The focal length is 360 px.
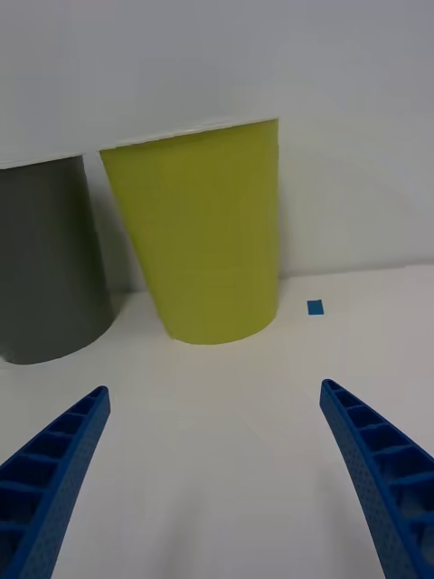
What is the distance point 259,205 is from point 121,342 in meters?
0.247

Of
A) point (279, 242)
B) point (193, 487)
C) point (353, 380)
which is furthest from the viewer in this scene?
point (279, 242)

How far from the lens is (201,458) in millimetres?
276

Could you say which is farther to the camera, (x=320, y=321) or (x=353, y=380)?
(x=320, y=321)

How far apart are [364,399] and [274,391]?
0.079 m

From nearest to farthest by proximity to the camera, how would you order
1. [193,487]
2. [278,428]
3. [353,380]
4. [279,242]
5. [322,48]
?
1. [193,487]
2. [278,428]
3. [353,380]
4. [322,48]
5. [279,242]

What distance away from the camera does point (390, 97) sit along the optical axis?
0.441 metres

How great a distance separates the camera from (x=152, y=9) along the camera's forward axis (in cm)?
42.5

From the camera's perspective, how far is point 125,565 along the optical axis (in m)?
0.212

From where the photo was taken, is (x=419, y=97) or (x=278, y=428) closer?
(x=278, y=428)

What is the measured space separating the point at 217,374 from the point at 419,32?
456 mm

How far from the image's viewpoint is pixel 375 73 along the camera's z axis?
1.414ft

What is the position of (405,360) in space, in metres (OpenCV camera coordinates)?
(0.184, 0.068, 0.342)

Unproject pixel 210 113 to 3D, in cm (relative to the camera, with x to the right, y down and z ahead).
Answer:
(-0.7, -23.5, 46.8)

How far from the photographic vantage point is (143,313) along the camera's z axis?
20.79 inches

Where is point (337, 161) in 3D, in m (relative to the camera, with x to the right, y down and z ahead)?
(0.166, -0.176, 0.481)

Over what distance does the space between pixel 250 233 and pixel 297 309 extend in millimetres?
145

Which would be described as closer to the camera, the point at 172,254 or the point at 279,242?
the point at 172,254

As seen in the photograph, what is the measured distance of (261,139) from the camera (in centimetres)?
34.0

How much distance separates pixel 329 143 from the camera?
472 millimetres

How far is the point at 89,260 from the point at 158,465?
27.2 centimetres

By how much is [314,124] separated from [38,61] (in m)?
0.368

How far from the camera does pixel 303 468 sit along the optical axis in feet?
0.832
